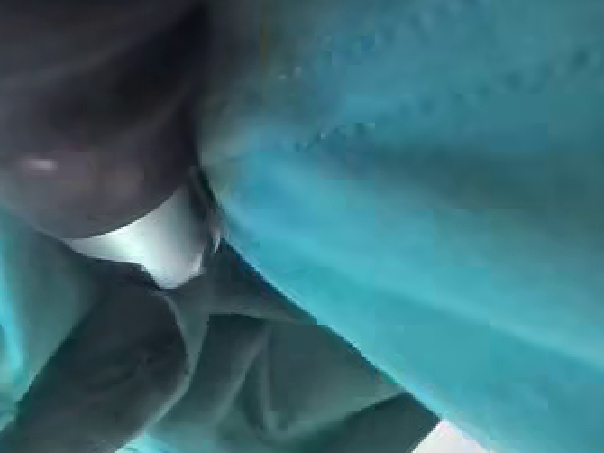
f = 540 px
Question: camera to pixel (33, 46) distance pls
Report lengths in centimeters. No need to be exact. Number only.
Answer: 6

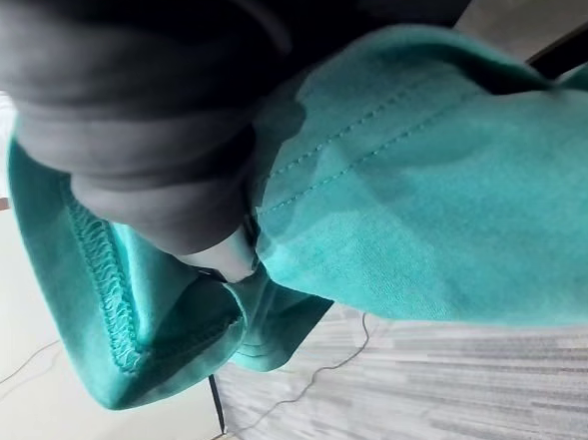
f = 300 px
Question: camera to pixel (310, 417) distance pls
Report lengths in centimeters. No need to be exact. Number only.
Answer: 137

